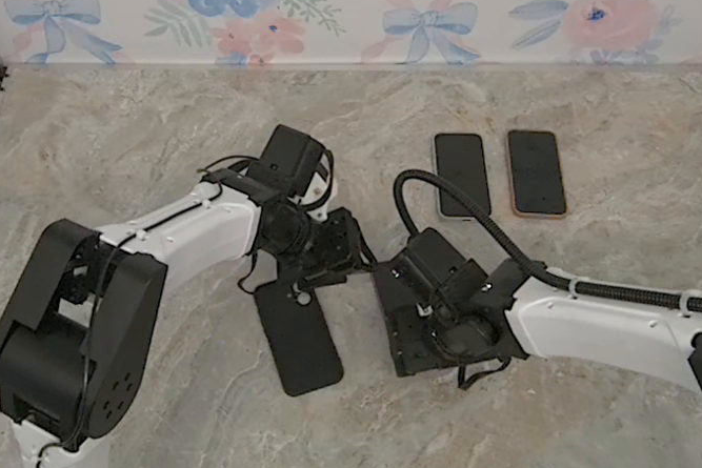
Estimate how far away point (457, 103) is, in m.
1.195
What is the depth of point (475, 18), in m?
1.205
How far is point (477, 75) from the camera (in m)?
1.234
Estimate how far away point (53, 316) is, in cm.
53.2
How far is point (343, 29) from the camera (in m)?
1.219
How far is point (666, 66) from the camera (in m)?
1.252
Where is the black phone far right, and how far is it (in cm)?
(537, 188), 108.6 cm
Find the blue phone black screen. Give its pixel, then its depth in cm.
(462, 170), 110.3 cm
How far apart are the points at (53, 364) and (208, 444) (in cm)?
39.6
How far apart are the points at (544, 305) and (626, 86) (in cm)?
68.7
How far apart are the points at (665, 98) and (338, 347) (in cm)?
65.4
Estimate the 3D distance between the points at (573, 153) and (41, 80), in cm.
81.6
